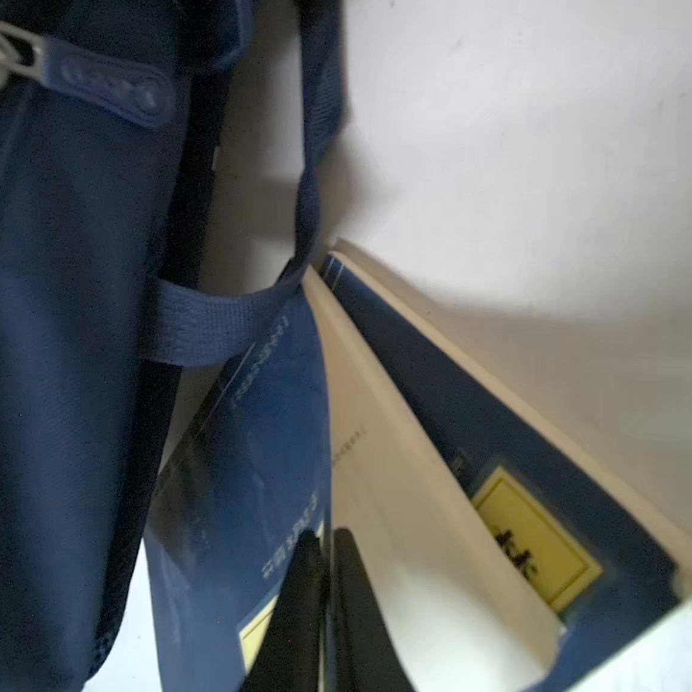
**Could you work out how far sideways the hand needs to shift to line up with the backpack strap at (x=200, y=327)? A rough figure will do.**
4 cm to the left

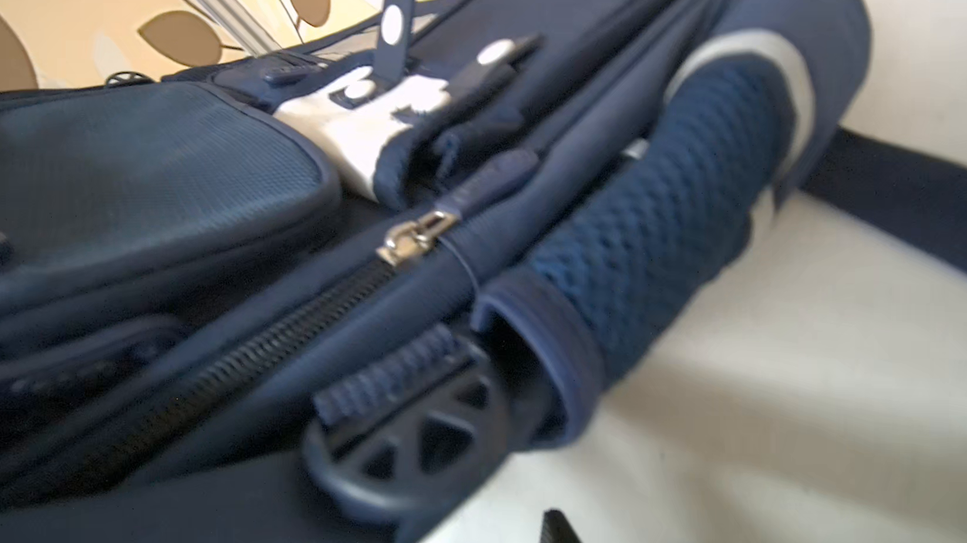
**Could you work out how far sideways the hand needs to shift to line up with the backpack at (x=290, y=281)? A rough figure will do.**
4 cm to the left

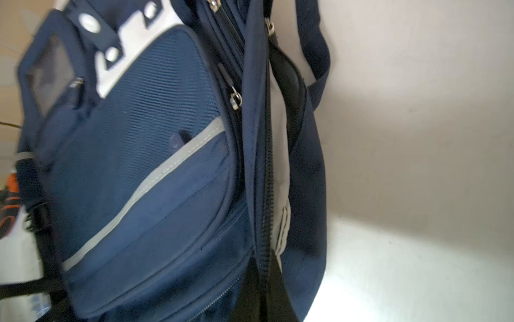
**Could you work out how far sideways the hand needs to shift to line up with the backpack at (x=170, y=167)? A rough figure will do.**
6 cm to the left

